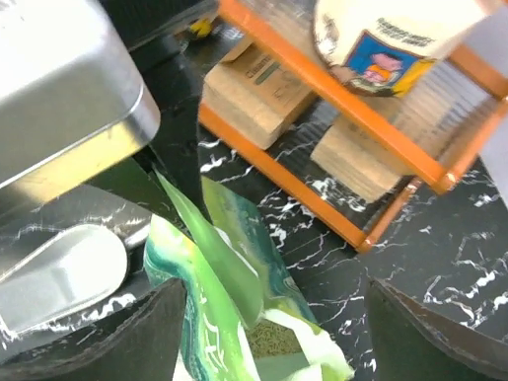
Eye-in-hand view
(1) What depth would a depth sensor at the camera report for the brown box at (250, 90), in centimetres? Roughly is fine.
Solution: 43 cm
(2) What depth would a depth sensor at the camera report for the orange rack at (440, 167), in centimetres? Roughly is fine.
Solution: 35 cm
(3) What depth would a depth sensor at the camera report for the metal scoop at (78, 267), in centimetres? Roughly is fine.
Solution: 42 cm
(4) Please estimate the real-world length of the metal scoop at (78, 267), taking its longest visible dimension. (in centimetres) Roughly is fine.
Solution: 14 cm
